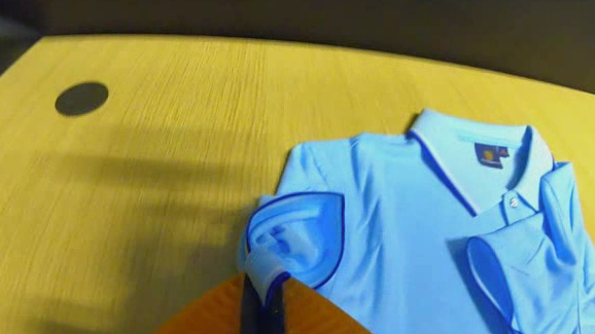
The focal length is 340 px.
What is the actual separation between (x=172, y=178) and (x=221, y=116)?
0.076m

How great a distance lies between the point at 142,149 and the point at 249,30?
0.192 meters

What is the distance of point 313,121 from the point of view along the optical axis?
0.272 m

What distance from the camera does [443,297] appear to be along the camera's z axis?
18.5 centimetres

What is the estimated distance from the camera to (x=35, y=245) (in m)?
0.156

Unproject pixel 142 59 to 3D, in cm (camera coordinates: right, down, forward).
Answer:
(-15.9, -12.4, 29.4)

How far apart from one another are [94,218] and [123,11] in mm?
243

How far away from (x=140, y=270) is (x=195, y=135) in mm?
123

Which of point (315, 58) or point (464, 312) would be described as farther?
point (315, 58)

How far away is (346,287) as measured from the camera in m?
0.184

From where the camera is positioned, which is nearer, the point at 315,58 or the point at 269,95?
the point at 269,95

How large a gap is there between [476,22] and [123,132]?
391 millimetres

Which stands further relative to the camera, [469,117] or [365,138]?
[469,117]

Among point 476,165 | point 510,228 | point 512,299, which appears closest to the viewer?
point 512,299

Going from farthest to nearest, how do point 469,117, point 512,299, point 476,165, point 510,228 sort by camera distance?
point 469,117 > point 476,165 > point 510,228 > point 512,299

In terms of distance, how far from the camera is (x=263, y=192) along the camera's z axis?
0.721 ft

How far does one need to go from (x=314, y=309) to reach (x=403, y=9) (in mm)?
326

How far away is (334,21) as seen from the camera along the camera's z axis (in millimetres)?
316

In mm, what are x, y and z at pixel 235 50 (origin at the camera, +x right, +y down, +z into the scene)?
(-65, -139, 324)

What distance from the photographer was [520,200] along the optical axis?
248 millimetres

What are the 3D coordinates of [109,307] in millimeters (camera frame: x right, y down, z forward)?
(-102, 95, 149)

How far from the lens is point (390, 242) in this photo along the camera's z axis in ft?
0.696

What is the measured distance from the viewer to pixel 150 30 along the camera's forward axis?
1.013ft
